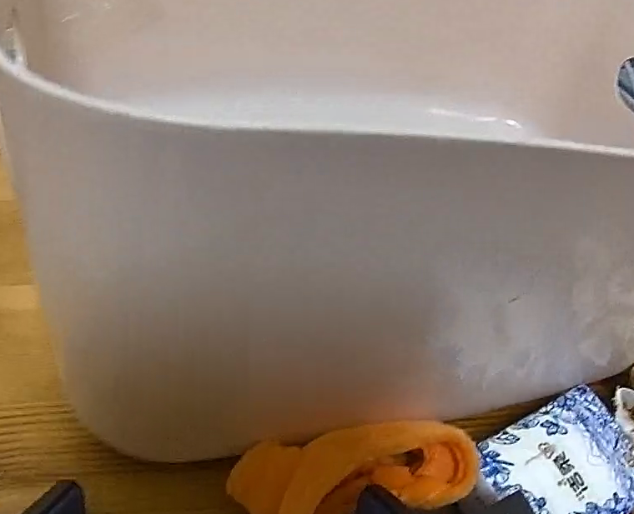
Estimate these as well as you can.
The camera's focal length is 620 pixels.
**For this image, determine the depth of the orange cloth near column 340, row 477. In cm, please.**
Estimated at 14.2 centimetres.

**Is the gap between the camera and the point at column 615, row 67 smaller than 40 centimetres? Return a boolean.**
True

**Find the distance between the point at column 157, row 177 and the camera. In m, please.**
About 0.083 metres from the camera.

